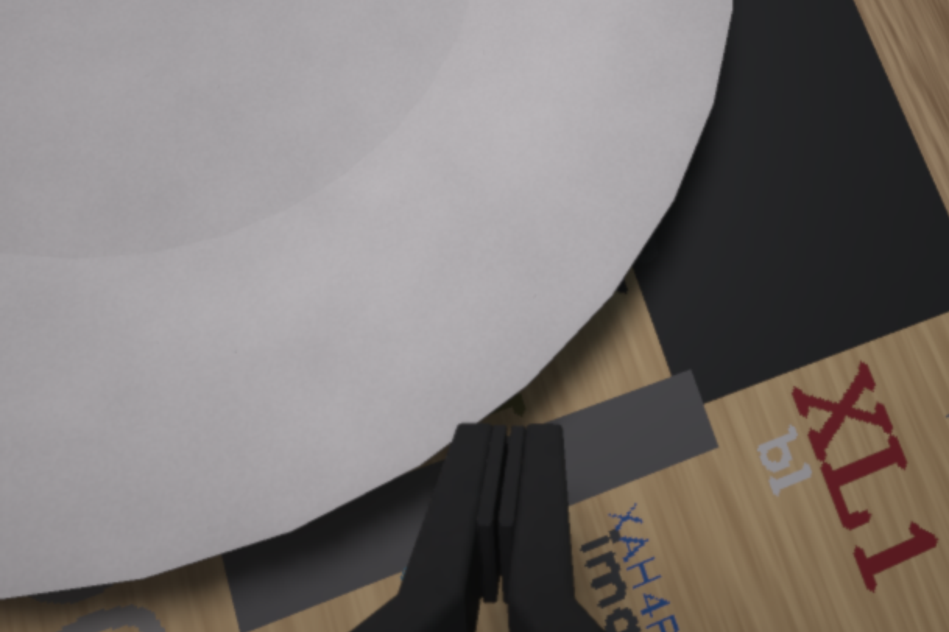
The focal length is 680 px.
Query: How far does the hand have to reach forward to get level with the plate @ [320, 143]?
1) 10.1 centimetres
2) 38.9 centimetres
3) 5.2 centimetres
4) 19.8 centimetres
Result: 3)
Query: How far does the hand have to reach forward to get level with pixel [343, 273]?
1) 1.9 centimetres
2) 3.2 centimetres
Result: 2)
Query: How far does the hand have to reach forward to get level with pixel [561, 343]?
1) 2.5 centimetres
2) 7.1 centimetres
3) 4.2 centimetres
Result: 1)
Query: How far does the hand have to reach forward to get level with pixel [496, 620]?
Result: 0.8 centimetres.
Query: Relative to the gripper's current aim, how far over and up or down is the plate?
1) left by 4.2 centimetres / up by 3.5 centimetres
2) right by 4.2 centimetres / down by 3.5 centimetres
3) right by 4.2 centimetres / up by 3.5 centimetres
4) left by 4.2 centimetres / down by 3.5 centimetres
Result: 1)
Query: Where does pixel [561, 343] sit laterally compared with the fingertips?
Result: Right by 0.7 centimetres.
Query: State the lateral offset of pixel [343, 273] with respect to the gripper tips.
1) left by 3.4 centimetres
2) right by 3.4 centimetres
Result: 1)
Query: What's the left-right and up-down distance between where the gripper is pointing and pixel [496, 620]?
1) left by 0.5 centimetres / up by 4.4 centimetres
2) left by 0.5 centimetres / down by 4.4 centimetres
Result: 2)
